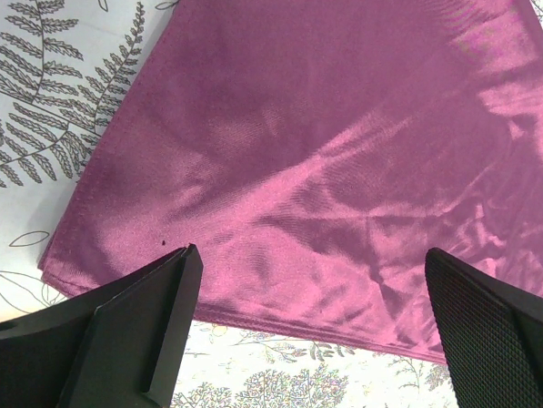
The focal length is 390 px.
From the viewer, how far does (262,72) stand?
0.166 meters

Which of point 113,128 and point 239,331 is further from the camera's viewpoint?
point 239,331

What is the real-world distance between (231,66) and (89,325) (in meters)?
0.113

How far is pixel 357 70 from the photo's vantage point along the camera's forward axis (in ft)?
0.614

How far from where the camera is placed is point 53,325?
0.253 feet

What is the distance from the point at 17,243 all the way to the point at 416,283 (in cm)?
24.3

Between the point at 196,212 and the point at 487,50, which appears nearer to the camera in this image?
the point at 196,212

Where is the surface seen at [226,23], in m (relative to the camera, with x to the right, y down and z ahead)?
(-0.017, -0.069, 0.152)

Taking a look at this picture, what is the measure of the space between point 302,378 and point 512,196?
0.721 feet

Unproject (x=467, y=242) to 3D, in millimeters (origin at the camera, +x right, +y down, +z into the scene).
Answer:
(156, 31, 295)

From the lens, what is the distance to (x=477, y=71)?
224mm

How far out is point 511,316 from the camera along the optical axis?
77mm

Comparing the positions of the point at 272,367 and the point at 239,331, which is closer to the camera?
the point at 239,331

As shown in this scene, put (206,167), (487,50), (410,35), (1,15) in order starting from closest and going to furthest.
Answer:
(1,15), (206,167), (410,35), (487,50)

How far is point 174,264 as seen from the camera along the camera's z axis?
4.97 inches

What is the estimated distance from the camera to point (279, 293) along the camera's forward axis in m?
0.223

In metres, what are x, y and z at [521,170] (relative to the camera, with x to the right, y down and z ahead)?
(0.200, -0.027, 0.292)

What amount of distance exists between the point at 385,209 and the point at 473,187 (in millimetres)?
85

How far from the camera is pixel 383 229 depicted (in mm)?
243

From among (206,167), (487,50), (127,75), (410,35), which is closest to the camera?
(127,75)

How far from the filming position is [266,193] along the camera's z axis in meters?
0.192

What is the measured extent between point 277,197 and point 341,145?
4.3 centimetres

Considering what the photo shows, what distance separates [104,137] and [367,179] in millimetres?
134
